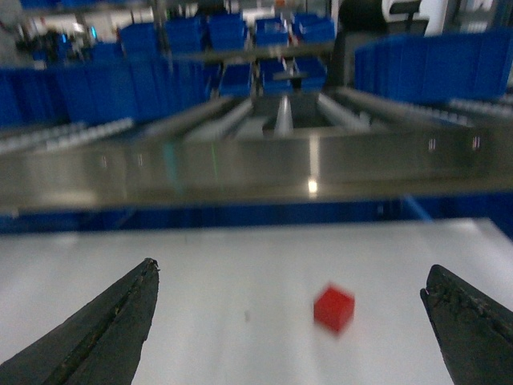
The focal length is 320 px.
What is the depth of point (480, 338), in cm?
7.7
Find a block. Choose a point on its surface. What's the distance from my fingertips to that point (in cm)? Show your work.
Where the fingertips would meet: at (290, 272), depth ≈ 10.1 cm
Block: at (334, 308), depth ≈ 35.2 cm
Forward = object depth - fingertip depth = 35.2 - 10.1 = 25.1 cm
Right of the fingertips ≈ 7.1 cm
Down from the fingertips ≈ 9.7 cm
Distance = √(forward² + right² + down²) = √(25.1² + 7.1² + 9.7²) = 27.8 cm
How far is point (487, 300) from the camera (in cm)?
8.2
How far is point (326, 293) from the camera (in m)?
0.366
